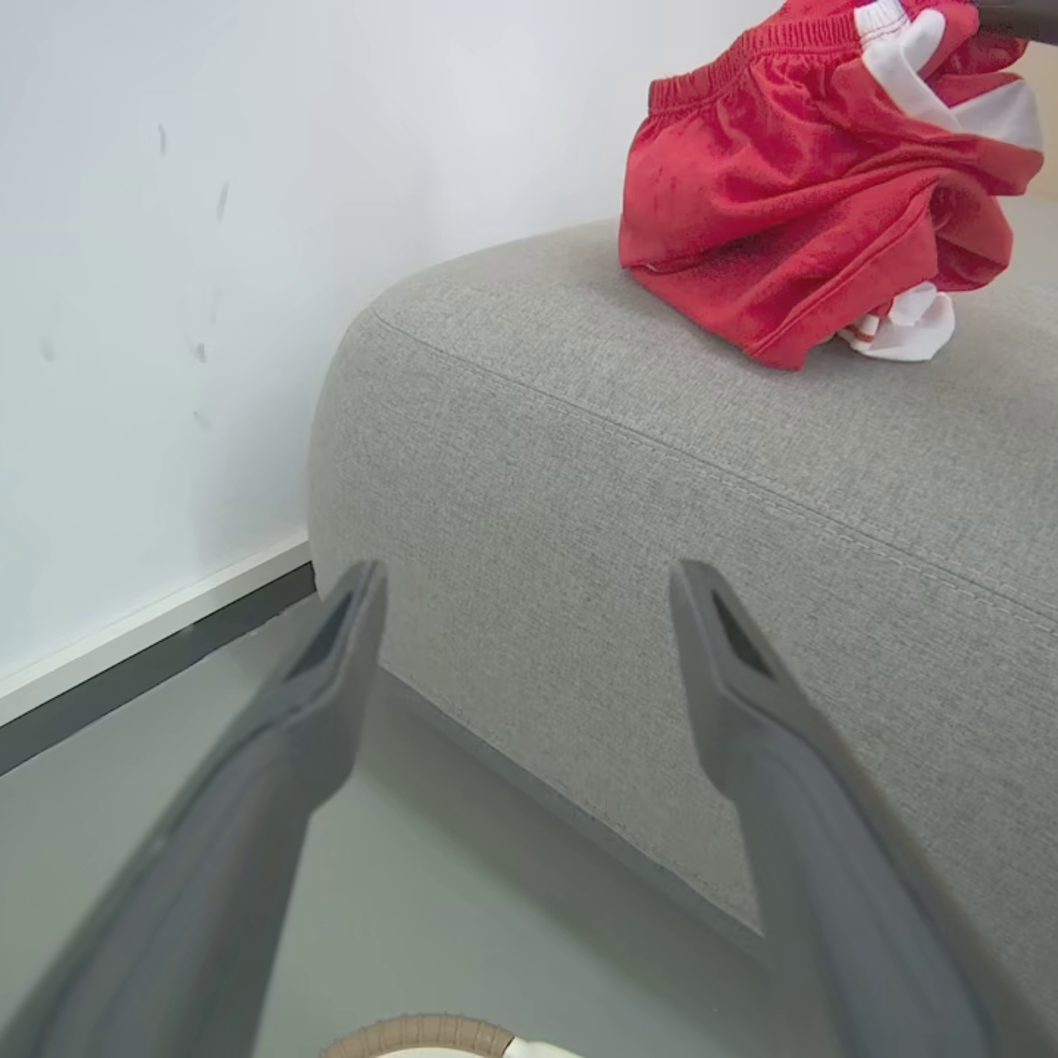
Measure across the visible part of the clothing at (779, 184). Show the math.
True span ~ 17.7 cm
Opposite edges: (626, 184), (1026, 184)
Span in pixels = 1026 - 626 = 400 px
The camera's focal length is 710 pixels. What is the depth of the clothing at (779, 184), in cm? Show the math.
Depth = focal length * true span / span in pixels = 710 * 17.7 / 400 = 31.4 cm
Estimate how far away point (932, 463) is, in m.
0.293
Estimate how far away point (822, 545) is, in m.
0.286
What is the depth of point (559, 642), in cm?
35.5
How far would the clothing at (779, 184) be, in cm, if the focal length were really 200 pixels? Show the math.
Depth = focal length * true span / span in pixels = 200 * 17.7 / 400 = 8.8 cm
